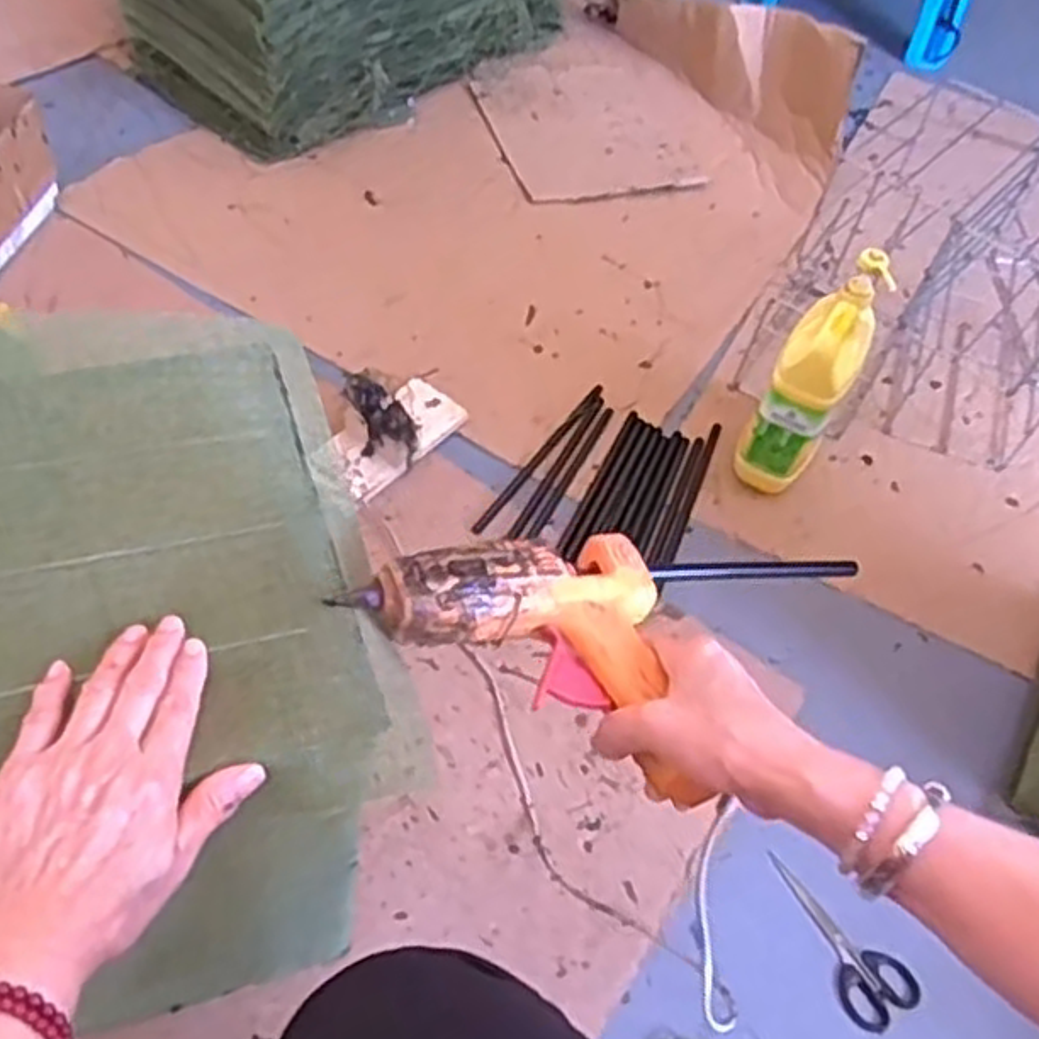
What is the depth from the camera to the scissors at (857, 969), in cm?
86.8
